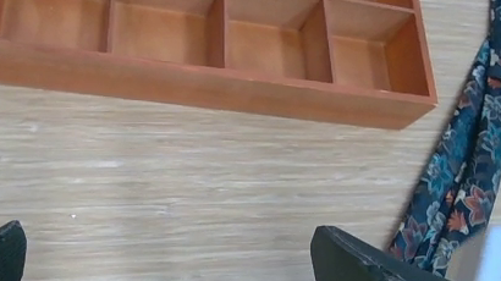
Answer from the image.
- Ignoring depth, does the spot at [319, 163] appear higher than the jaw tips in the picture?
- Yes.
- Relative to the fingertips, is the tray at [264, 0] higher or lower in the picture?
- The tray at [264, 0] is higher in the picture.
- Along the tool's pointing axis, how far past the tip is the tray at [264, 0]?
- I'd say 28.0 centimeters.
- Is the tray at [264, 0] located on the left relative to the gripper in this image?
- No
